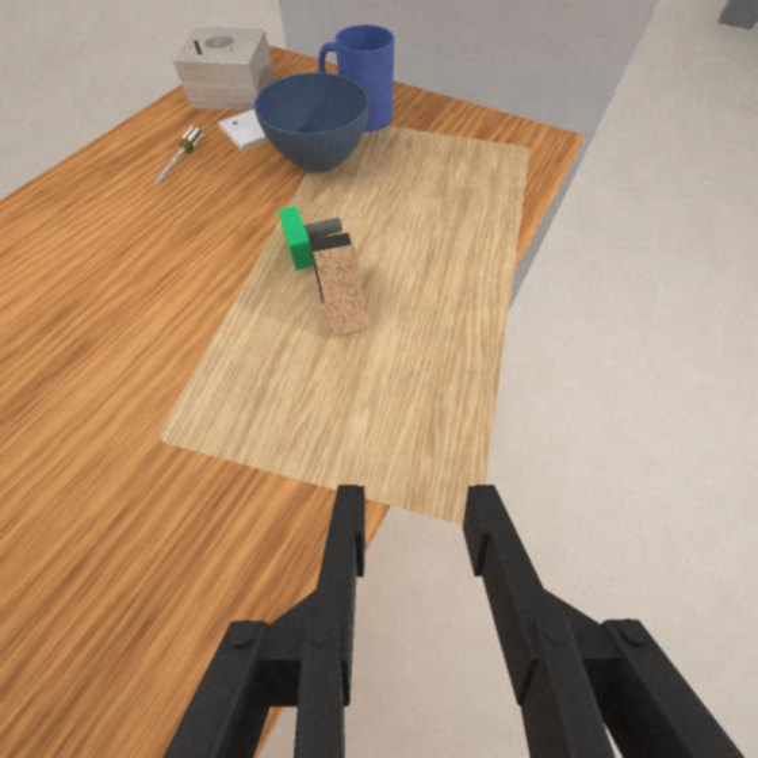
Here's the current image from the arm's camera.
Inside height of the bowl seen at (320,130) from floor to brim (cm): 6.7 cm
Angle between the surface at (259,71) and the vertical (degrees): 0 degrees
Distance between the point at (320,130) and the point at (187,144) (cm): 19.1 cm
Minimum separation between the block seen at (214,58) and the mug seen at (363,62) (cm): 10.0 cm
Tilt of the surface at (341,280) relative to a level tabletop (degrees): 51 degrees
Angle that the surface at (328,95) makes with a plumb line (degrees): 19 degrees
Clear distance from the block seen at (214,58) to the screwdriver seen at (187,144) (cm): 7.8 cm
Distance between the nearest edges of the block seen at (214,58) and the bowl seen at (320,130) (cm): 8.8 cm
